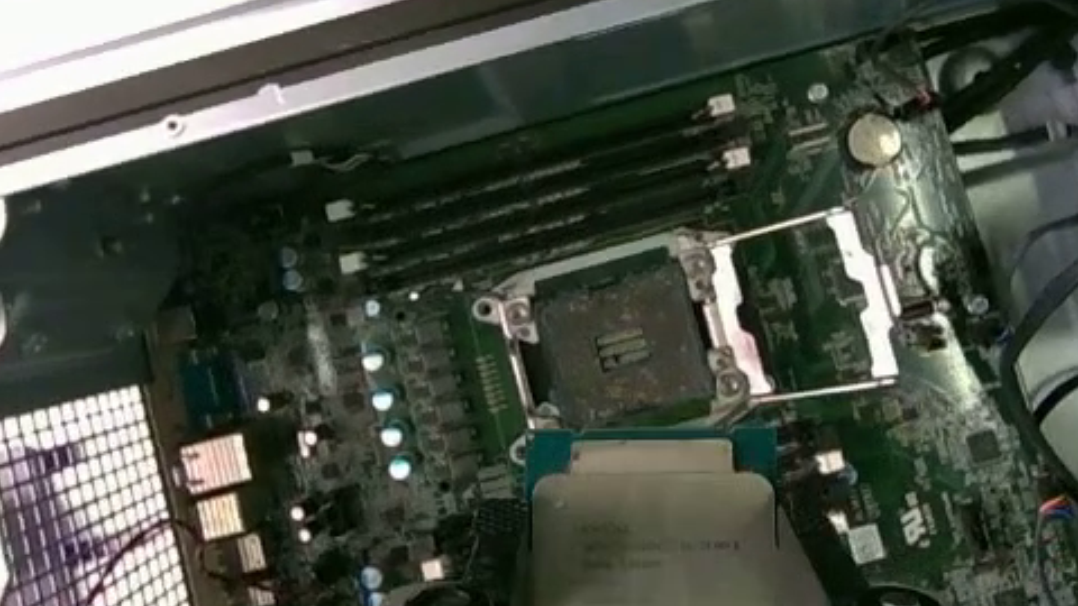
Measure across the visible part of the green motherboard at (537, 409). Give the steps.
Actual size ~ 28.0 cm
Endpoints: (271, 457), (1001, 327)
Apparent size = sqrt((1001 - 271)**2 + (457 - 327)**2) = 741 px
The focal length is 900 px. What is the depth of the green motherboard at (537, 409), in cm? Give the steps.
Depth = focal length * actual size / apparent size = 900 * 28.0 / 741 = 34.0 cm
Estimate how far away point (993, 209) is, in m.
0.355
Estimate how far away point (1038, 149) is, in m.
0.357
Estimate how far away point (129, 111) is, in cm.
19.8
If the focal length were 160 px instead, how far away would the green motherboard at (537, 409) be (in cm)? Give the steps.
Depth = focal length * actual size / apparent size = 160 * 28.0 / 741 = 6.0 cm
